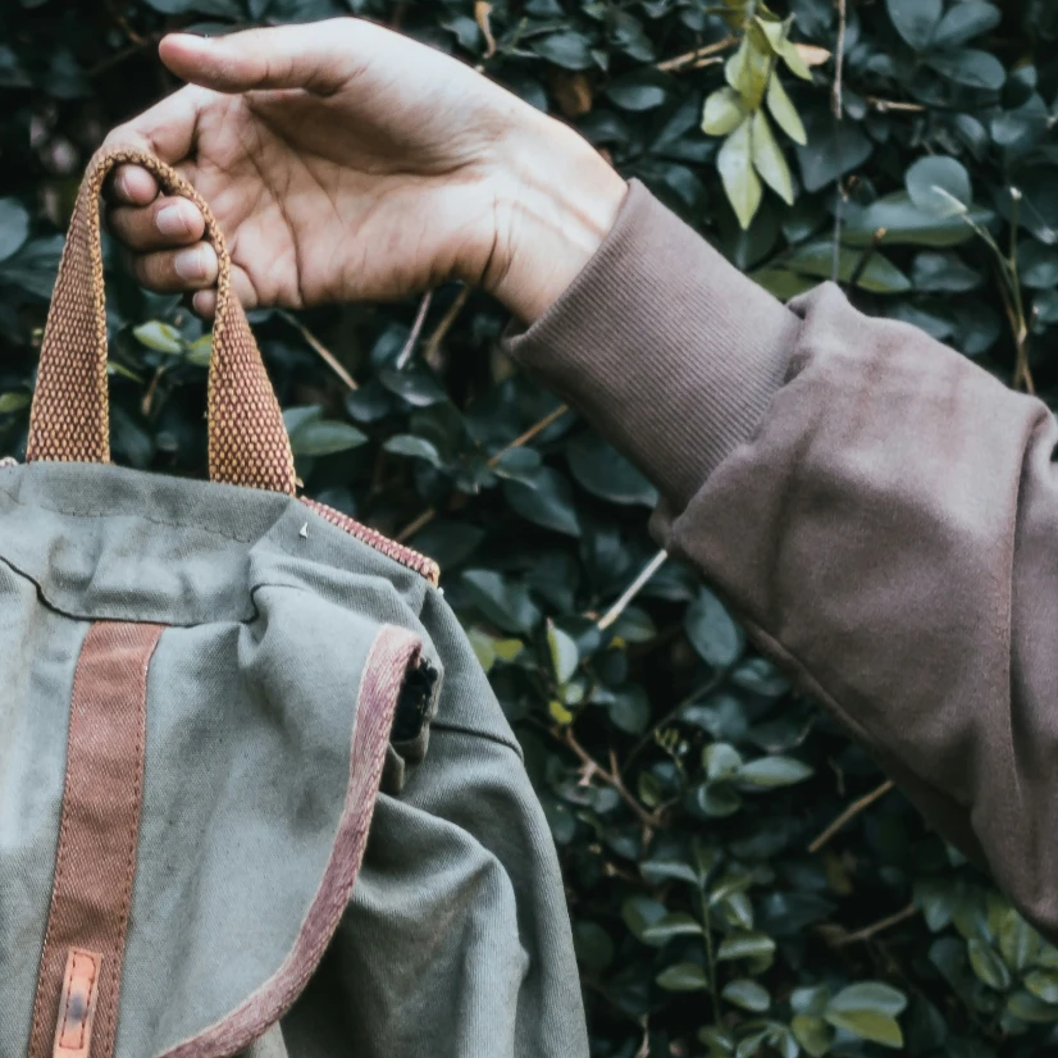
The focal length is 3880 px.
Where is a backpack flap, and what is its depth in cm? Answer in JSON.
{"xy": [77, 776], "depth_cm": 105.5}
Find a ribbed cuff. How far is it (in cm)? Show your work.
Position in the image: (664, 349)
Opposite edges: (607, 237), (719, 463)
Apparent size = sqrt((719 - 607)^2 + (463 - 237)^2) = 252 px
True size ≈ 7.0 cm
Depth = focal length * true size / apparent size = 3880 * 7.0 / 252 = 107.8 cm
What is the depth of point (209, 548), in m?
1.104
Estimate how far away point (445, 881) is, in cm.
106.7
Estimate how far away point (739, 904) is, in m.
1.322
